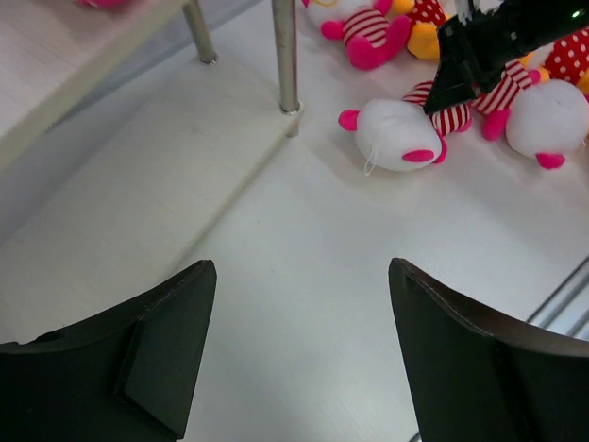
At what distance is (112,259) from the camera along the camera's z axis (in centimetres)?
46.8

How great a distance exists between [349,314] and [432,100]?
31.5 centimetres

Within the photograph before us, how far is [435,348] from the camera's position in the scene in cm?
9.7

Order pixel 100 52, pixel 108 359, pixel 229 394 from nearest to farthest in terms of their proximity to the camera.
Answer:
pixel 108 359, pixel 100 52, pixel 229 394

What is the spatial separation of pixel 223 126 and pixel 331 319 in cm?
31.2

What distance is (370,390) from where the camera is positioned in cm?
46.4

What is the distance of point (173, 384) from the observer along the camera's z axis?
0.342 ft

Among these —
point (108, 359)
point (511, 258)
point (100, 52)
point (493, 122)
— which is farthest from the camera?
point (493, 122)

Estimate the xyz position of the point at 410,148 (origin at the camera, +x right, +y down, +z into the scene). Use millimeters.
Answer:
(155, -97, 491)

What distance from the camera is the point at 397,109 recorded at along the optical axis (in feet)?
1.675

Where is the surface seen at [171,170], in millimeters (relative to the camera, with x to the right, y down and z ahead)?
(-170, -70, 510)

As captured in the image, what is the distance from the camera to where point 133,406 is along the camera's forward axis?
3.17 inches

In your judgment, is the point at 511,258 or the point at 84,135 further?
the point at 84,135

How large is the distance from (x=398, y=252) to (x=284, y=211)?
0.176 m

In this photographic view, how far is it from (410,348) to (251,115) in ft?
1.543

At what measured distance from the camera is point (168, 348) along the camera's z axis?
101 mm

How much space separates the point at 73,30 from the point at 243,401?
42.6cm

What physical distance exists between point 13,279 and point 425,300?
1.741 ft

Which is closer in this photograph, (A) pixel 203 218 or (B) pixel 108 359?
(B) pixel 108 359

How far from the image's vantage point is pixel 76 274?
46.2 centimetres

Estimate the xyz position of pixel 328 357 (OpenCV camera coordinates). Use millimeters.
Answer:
(45, 178, 480)

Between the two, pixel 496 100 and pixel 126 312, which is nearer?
pixel 126 312

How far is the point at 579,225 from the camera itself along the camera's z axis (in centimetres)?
53.0
